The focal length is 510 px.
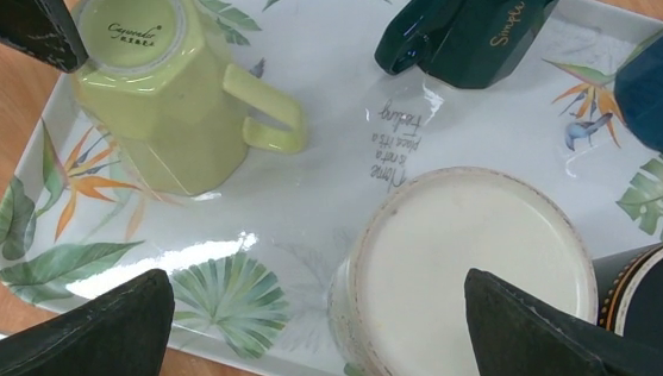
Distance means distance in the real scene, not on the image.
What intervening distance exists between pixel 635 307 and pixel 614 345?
0.135m

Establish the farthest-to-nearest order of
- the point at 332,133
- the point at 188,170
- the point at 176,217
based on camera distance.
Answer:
the point at 332,133, the point at 176,217, the point at 188,170

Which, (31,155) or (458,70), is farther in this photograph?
(458,70)

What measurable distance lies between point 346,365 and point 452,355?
11.5cm

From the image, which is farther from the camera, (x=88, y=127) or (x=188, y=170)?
(x=88, y=127)

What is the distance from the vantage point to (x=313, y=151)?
0.331 metres

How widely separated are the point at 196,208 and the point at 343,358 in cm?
12.7

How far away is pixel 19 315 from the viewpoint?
289mm

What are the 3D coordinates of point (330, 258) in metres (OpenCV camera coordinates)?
(-0.001, 0.043, 0.309)

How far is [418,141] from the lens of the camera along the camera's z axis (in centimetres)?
33.9

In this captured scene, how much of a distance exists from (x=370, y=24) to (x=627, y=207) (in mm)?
213

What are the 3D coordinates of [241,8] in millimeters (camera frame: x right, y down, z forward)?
(-63, -124, 362)

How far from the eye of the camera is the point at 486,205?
0.695ft

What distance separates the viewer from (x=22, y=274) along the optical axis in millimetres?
287

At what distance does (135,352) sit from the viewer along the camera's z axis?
0.118 meters

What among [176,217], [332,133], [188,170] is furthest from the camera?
[332,133]

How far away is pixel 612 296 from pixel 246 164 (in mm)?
214

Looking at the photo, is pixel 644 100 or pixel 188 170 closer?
pixel 188 170

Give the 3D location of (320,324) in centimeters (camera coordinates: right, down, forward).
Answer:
(-0.6, 8.1, 29.7)

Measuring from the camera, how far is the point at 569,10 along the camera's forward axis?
380 millimetres

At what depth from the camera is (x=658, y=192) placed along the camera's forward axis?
346 mm

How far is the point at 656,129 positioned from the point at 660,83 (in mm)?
31

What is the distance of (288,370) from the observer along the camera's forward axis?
11.07 inches
